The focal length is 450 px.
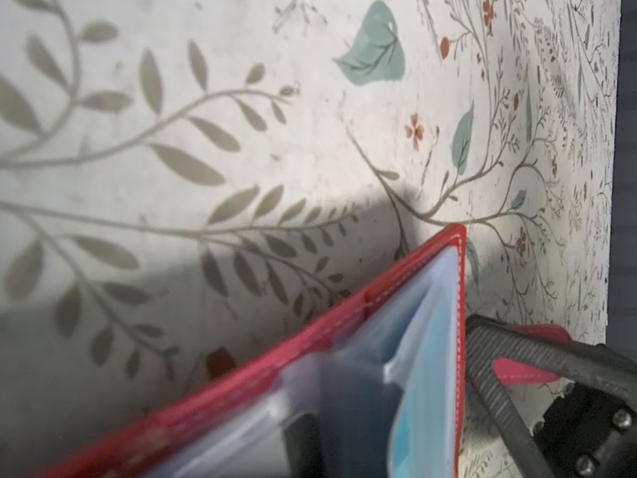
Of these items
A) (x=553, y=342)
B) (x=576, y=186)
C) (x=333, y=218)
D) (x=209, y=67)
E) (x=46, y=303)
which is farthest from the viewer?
(x=576, y=186)

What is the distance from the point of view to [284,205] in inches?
4.04

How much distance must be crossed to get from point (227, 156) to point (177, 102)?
11mm

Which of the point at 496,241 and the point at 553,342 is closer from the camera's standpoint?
the point at 553,342

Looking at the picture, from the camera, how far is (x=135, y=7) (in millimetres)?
82

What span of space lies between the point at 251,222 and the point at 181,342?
25 mm

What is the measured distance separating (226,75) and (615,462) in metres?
0.161

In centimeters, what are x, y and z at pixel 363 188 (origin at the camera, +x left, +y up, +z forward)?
(-1.3, 1.2, 12.5)

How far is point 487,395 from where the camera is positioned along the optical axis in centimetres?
15.0

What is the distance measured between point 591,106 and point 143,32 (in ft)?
1.461

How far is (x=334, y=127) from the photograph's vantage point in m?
0.116

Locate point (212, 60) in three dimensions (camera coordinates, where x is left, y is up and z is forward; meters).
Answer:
(0.017, 0.029, 0.091)

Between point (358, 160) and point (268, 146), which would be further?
point (358, 160)

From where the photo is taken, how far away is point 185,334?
8.4 cm

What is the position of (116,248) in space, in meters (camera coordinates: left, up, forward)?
(0.029, -0.002, 0.077)

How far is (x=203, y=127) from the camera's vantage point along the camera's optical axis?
8.9 cm

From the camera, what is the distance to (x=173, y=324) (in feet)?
0.270

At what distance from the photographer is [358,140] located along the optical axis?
4.85 inches

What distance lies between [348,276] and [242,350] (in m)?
0.036

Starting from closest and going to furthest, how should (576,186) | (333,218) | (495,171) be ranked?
(333,218) → (495,171) → (576,186)

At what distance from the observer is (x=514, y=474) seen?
22.8 centimetres

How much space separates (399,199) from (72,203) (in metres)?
0.087

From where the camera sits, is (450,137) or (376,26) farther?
(450,137)
